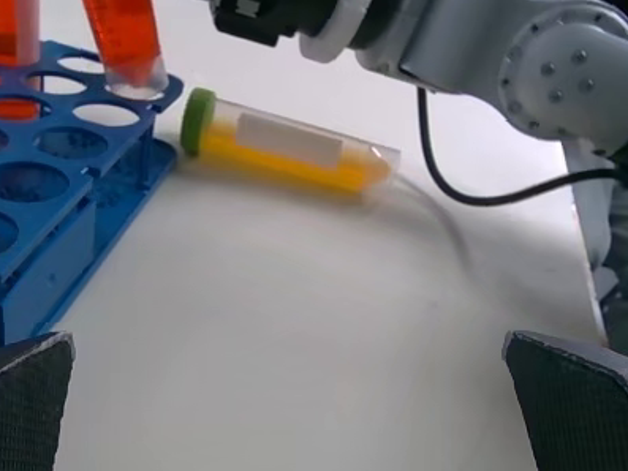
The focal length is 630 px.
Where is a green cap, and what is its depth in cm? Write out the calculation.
Location: (198, 111)
Opposite edges: (186, 150), (206, 90)
Span in pixels = √((206 - 186)² + (150 - 90)²) = 63 px
Physical span ≈ 3.4 cm
Depth = focal length × physical span / span in pixels = 630 × 3.4 / 63 = 34.0 cm
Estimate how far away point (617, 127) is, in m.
0.262
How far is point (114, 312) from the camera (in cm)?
23.8
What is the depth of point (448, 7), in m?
0.262
